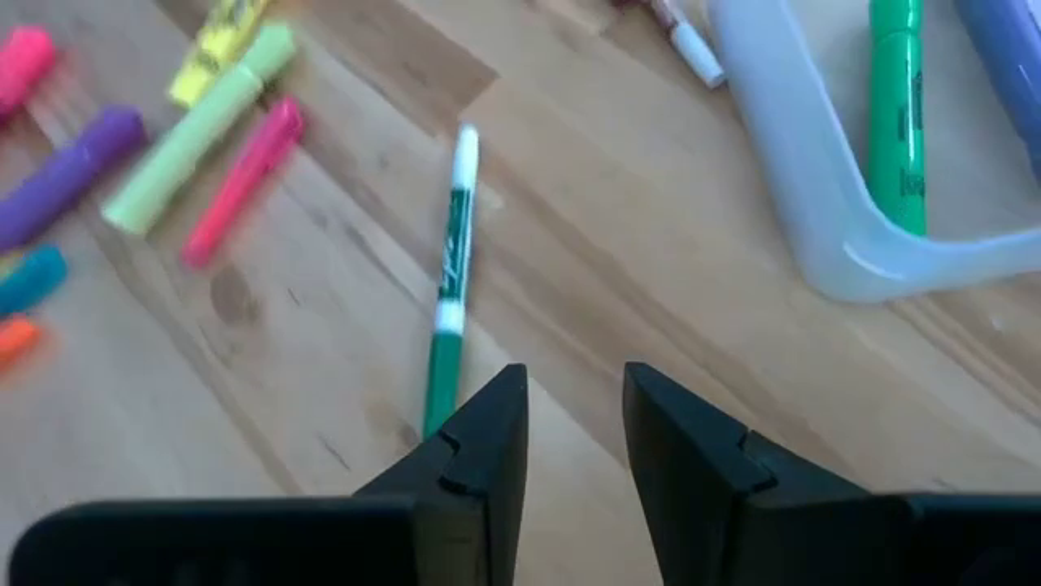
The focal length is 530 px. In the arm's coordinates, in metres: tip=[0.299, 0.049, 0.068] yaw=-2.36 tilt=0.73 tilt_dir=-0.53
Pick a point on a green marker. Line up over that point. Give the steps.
Green marker: at (895, 114)
Going straight down, the gripper lands at: (611, 422)
Error right in the picture ≈ 0.106 m
Error up in the picture ≈ 0.104 m
Picture right, in the arm's axes = (cos(yaw), sin(yaw)) = (cos(-2.36), sin(-2.36)) = (-0.710, -0.704)
Picture up, in the arm's axes = (-sin(yaw), cos(yaw)) = (0.704, -0.710)
Move = error right × picture right + error up × picture up = 0.106 × (-0.710, -0.704) + 0.104 × (0.704, -0.710) = (-0.002, -0.148) m
New position = tip + move = (0.299, 0.049) + (-0.002, -0.148) = (0.297, -0.099) m
Distance to move = √((-0.002)² + (-0.148)²) = 0.148 m
Lined up before moving (within 0.02 m)? 0.148 ≥ 0.02, so no
